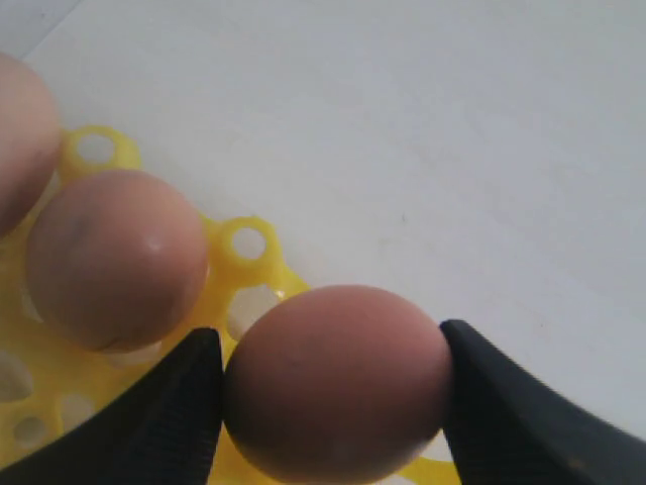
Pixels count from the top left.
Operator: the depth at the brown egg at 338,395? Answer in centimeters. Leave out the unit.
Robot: 9.2
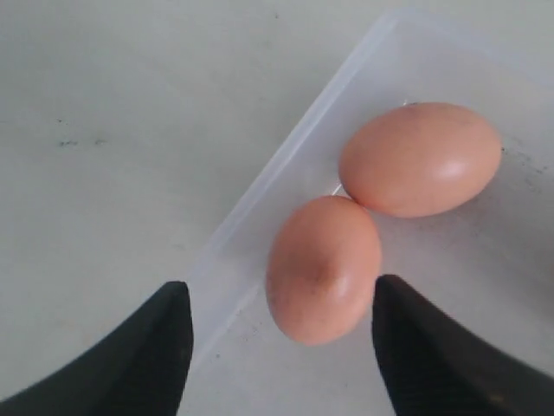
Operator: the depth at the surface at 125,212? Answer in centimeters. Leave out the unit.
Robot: 24.0
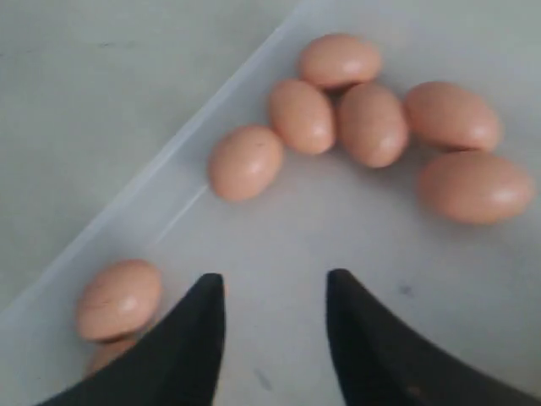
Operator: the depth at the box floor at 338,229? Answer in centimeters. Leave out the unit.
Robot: 27.6
